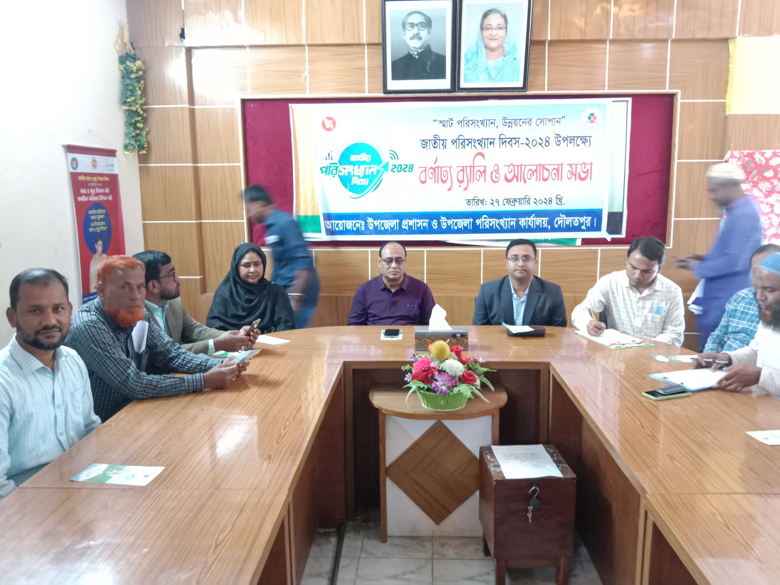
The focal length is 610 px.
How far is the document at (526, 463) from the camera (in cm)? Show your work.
Edges: (491, 446), (562, 476)
True size across the line of sight ≈ 30.3 cm
Size in pixels = √((562 - 491)² + (476 - 446)²) = 77 px
Distance = focal length × true size / size in pixels = 610 × 30.3 / 77 = 240.0 cm
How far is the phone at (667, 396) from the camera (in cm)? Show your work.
Edges: (642, 394), (691, 394)
True size across the line of sight ≈ 17.9 cm
Size in pixels = 691 - 642 = 49 px
Distance = focal length × true size / size in pixels = 610 × 17.9 / 49 = 222.8 cm
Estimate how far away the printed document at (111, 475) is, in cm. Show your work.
Edges: (71, 479), (163, 467)
True size across the line of sight ≈ 25.1 cm
Size in pixels = √((163 - 71)² + (479 - 467)²) = 93 px
Distance = focal length × true size / size in pixels = 610 × 25.1 / 93 = 164.6 cm
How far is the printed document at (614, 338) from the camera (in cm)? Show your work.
Edges: (575, 332), (653, 345)
True size across the line of sight ≈ 38.5 cm
Size in pixels = √((653 - 575)² + (345 - 332)²) = 79 px
Distance = focal length × true size / size in pixels = 610 × 38.5 / 79 = 297.3 cm
